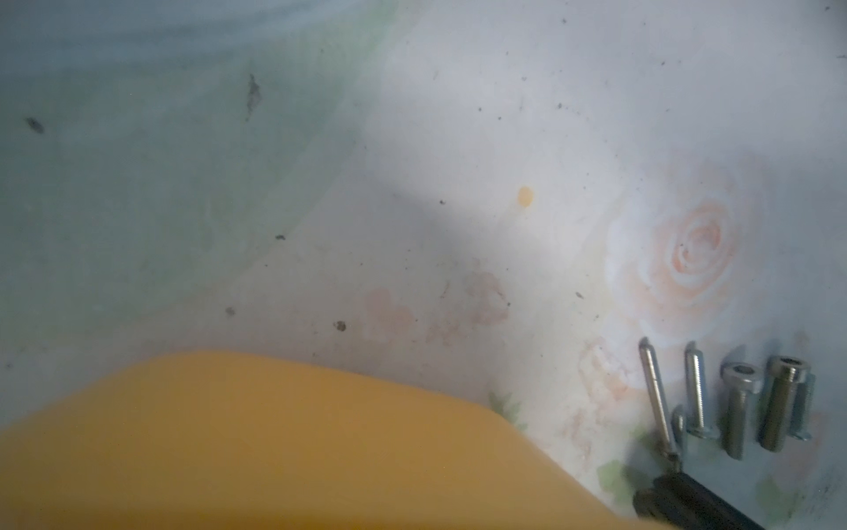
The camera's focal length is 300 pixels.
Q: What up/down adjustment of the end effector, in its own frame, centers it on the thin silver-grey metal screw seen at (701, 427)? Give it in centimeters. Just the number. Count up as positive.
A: -2.9
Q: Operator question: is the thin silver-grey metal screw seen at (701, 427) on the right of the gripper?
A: yes
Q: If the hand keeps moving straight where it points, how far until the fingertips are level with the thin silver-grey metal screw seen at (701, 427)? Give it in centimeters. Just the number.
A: 3.2
